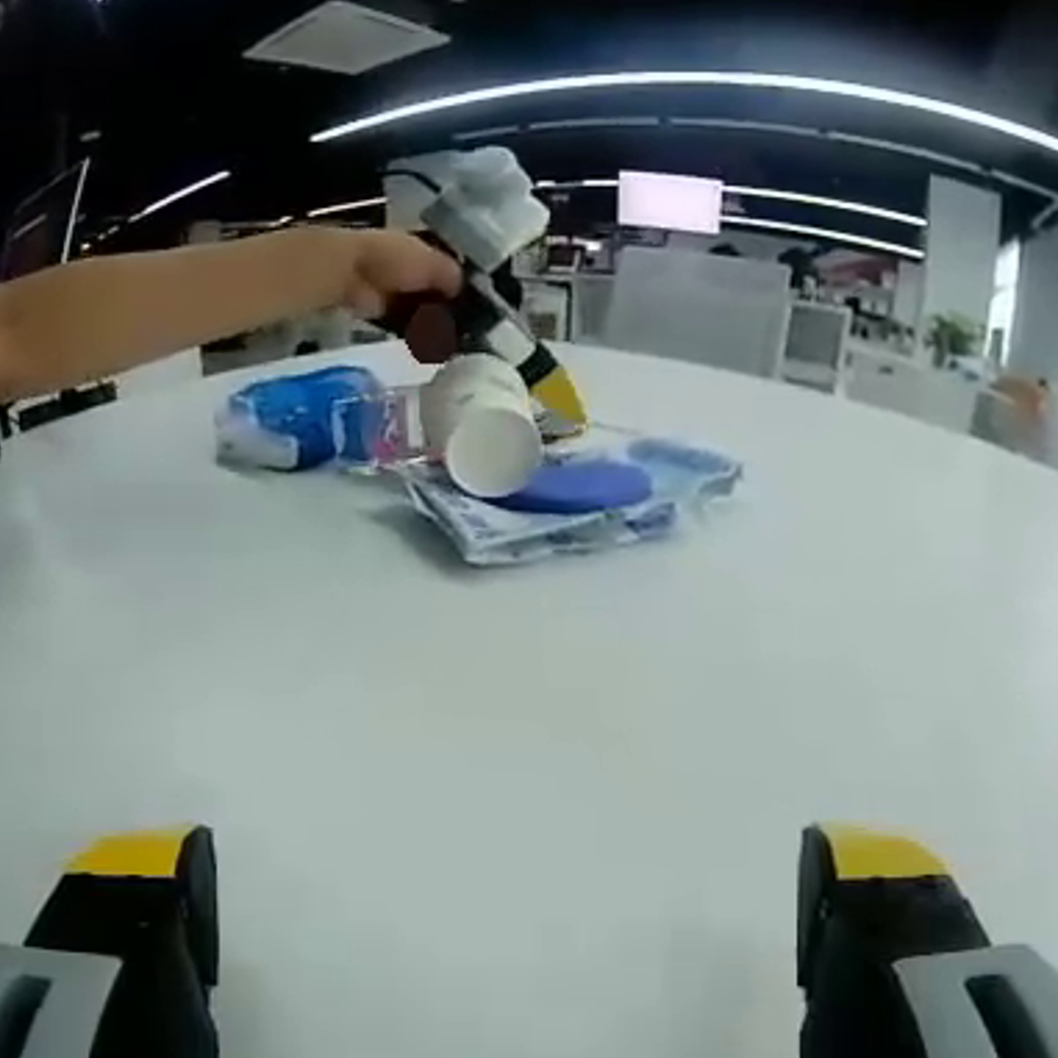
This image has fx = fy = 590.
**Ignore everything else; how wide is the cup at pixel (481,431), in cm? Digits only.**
6.0

